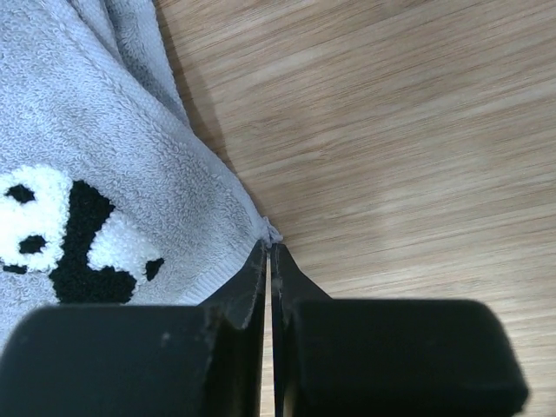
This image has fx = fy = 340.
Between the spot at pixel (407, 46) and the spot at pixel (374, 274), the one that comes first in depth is the spot at pixel (407, 46).
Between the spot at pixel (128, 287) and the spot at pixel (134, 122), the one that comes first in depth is the spot at pixel (134, 122).
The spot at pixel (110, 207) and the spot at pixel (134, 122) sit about 3.4 centimeters from each other.
